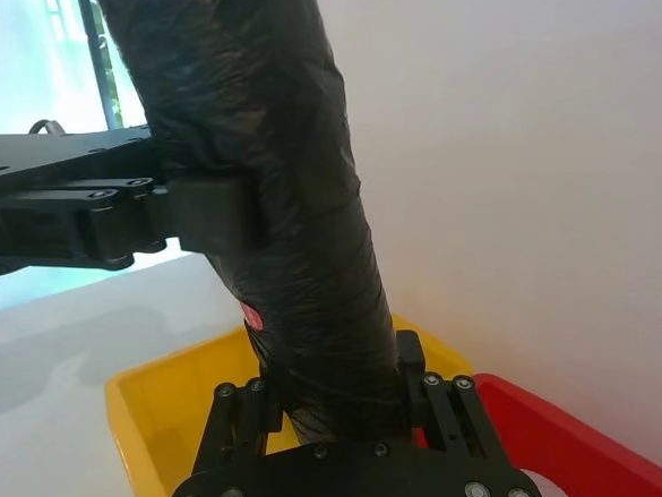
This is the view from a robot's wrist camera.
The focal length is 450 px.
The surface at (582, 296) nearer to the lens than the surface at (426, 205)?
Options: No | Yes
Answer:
Yes
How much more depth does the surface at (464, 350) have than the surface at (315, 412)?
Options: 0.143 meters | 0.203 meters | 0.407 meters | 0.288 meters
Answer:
0.288 meters
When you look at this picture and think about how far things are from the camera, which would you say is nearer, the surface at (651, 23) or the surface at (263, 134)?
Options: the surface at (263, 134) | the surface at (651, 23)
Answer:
the surface at (263, 134)
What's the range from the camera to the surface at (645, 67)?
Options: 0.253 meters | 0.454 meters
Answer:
0.253 meters
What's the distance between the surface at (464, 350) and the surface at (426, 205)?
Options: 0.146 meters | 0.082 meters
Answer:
0.146 meters
